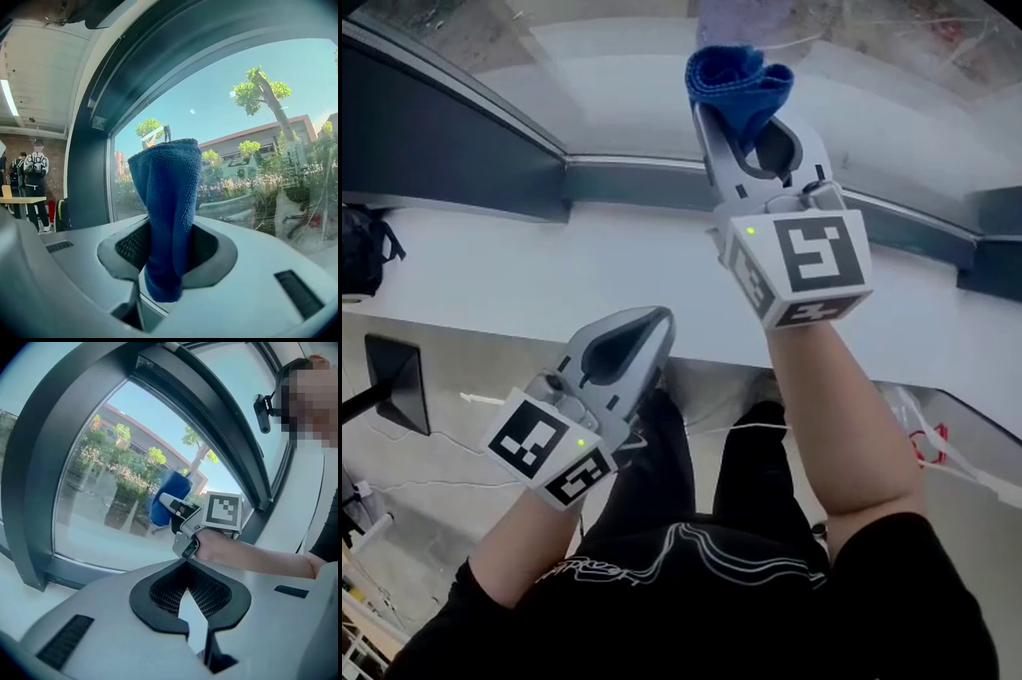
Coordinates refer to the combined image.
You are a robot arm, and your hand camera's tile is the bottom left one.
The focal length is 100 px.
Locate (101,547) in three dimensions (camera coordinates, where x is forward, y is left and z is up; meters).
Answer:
(0.320, 0.241, -0.129)

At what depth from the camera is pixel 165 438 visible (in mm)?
256

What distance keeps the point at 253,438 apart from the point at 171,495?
0.325m

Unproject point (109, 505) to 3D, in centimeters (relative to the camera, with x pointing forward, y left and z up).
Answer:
(28.9, 18.3, 1.7)

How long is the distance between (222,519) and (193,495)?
0.248 metres

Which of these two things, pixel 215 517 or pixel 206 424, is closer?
pixel 215 517

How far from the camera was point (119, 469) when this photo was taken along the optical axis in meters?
0.259

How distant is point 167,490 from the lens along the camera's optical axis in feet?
0.806

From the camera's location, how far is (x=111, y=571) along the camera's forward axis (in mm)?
326

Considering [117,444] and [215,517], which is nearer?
[215,517]

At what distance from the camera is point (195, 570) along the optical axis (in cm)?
8.5

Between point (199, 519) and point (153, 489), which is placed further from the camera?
point (153, 489)

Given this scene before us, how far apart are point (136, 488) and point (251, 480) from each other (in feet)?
1.405

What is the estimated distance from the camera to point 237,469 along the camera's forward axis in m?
0.312

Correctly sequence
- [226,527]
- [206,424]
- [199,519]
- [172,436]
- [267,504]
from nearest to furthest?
[226,527] < [199,519] < [206,424] < [172,436] < [267,504]

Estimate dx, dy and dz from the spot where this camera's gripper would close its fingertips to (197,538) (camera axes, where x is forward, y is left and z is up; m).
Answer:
(0.073, -0.029, 0.000)

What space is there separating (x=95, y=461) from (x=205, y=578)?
0.328 m

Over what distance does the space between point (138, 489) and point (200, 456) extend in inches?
9.47

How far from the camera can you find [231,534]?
164 millimetres

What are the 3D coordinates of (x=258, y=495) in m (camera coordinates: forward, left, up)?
(0.363, -0.431, 0.076)

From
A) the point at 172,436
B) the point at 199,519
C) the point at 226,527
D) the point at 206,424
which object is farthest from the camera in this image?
the point at 172,436

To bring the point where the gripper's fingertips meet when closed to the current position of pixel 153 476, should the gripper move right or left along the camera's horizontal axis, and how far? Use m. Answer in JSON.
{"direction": "left", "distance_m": 0.073}

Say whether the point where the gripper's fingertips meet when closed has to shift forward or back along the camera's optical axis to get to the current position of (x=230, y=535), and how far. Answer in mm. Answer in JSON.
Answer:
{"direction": "forward", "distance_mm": 57}

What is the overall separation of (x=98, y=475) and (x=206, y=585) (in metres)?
0.324

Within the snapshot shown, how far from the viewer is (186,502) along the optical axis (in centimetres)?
20.3

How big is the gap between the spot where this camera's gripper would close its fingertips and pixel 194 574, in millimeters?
24

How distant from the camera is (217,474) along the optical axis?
1.192ft
